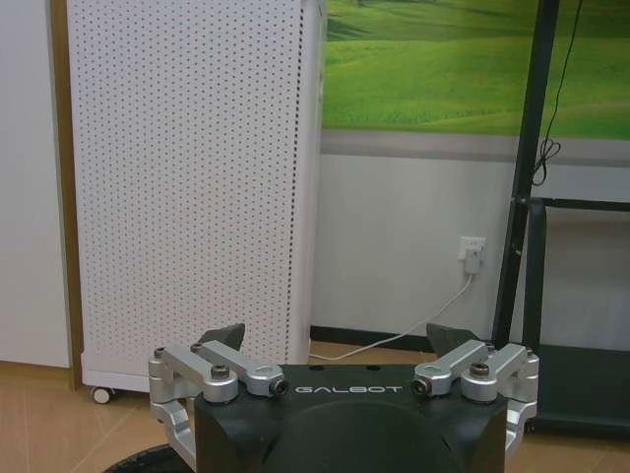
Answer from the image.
- point <346, 188> or point <231, 145> farther away: Point <346, 188>
- shallower of point <493, 304> and the white cabinet located at <188, 177>: The white cabinet located at <188, 177>
- farther from lens, point <597, 254> or point <544, 373>: Point <597, 254>
